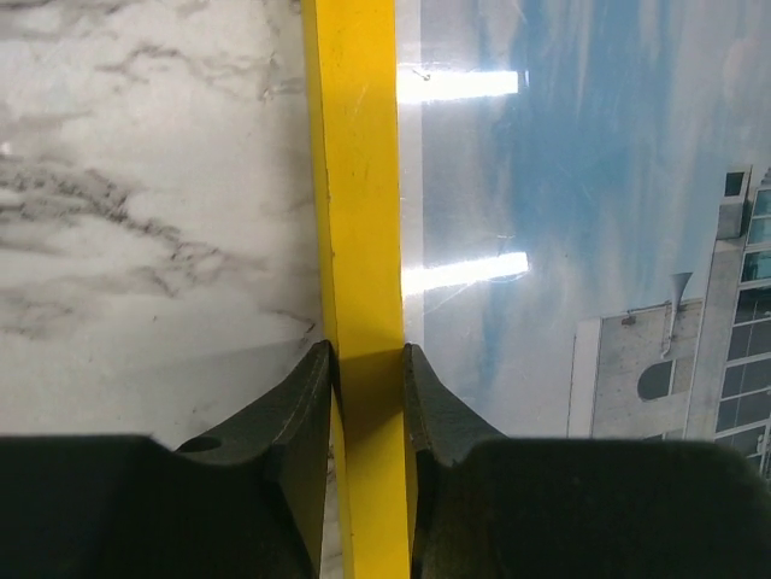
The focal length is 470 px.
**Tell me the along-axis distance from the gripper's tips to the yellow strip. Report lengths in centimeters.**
Roughly 4.1cm

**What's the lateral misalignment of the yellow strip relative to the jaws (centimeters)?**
Left 0.3cm

